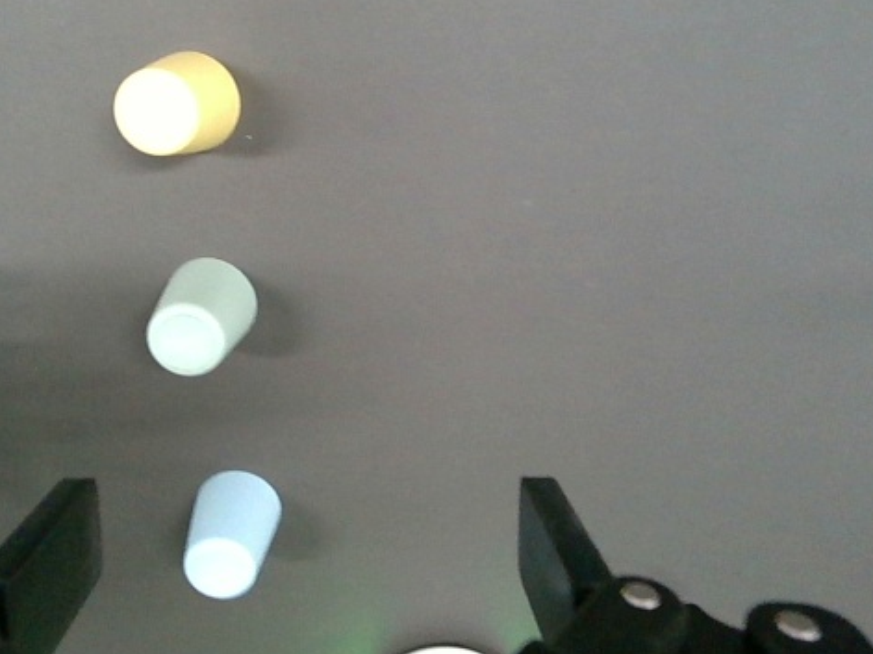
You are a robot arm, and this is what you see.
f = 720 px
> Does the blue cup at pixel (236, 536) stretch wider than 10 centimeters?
no
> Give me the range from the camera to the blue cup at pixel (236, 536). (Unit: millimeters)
559 millimeters
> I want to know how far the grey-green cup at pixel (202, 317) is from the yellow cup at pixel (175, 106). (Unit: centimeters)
14.9 centimeters
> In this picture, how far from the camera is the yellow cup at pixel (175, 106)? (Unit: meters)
0.466 meters
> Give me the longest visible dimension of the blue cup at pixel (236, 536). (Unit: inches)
4.3 inches
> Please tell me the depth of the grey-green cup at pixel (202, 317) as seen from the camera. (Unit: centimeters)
51.1 centimeters
